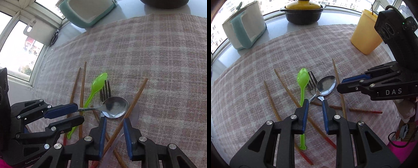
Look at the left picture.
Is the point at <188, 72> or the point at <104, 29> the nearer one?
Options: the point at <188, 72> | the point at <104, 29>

the point at <188, 72>

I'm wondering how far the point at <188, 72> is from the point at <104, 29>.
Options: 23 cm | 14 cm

23 cm

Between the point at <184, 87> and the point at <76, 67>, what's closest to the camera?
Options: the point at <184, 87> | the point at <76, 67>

the point at <184, 87>

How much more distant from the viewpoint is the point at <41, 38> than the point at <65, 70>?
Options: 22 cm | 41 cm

22 cm

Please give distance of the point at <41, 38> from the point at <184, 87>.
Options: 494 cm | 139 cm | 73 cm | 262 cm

73 cm

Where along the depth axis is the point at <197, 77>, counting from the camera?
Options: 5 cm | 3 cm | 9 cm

9 cm

